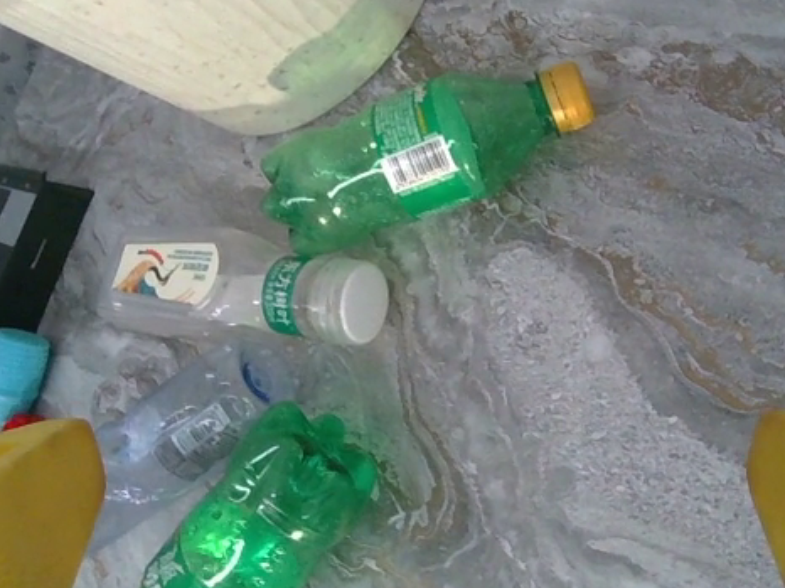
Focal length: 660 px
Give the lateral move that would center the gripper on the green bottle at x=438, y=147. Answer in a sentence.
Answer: The sideways correction needed to align the end effector with the green bottle at x=438, y=147 is 0.8 centimetres right.
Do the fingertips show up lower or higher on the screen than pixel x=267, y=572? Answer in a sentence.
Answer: In the photo, the fingertips appear higher than pixel x=267, y=572.
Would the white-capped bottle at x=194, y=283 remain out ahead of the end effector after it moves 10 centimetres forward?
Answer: yes
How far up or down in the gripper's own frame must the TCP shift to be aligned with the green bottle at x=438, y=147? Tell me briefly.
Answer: Go 2.9 centimetres down.
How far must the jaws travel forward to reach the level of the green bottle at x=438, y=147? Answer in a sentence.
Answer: The green bottle at x=438, y=147 lies ahead of the gripper tips, along the gripper axis, by 19.8 centimetres.
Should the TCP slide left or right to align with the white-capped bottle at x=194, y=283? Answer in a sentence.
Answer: With the gripper as reference, the white-capped bottle at x=194, y=283 sits to the left.
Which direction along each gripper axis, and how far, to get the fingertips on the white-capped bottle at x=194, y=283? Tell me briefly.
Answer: You'd move 11.2 centimetres left, 10.5 centimetres down and 20.9 centimetres forward.
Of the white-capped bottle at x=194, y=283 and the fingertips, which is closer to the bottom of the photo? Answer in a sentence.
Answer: The fingertips are closer to the bottom edge than the white-capped bottle at x=194, y=283.
